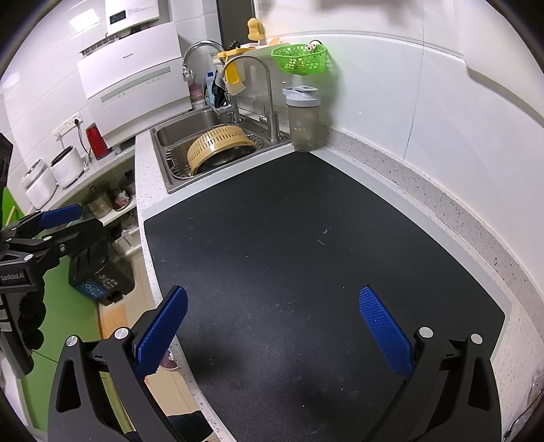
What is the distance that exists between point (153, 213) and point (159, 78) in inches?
33.77

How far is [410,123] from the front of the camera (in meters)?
0.319

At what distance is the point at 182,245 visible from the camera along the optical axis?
354 millimetres

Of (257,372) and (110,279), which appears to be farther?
(110,279)

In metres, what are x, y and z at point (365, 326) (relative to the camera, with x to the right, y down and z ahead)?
(0.122, 0.129, 0.239)

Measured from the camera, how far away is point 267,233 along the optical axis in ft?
1.180

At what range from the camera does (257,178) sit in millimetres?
468

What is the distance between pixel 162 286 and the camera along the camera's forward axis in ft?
0.985

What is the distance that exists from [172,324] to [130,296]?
1.505 metres

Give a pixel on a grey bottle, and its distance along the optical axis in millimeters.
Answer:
(303, 118), 463 millimeters

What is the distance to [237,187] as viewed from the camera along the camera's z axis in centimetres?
45.2

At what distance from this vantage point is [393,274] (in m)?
0.283

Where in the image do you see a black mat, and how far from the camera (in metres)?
[289, 271], 0.306 metres

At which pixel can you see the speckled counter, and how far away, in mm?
(452, 218), 315 mm

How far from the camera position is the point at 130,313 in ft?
3.535

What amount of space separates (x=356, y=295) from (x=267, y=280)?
131mm

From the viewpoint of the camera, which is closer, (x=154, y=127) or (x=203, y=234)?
(x=203, y=234)

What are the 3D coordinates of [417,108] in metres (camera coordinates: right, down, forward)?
(0.282, -0.238, 0.284)

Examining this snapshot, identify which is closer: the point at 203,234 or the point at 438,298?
the point at 438,298

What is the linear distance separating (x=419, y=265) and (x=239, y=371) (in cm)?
31.7
